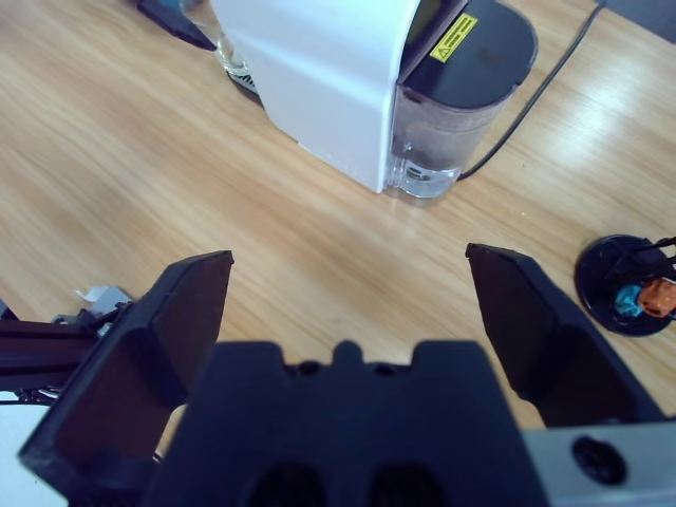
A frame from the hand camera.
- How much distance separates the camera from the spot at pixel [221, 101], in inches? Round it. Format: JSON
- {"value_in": 17}
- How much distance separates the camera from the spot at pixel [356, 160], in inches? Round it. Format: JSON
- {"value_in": 13}
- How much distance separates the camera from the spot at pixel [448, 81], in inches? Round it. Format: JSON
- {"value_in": 8}
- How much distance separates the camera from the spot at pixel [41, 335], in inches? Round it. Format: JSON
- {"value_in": 10}
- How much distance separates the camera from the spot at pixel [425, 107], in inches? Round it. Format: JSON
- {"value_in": 9}
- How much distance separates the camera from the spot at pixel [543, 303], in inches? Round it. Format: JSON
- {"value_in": 3}
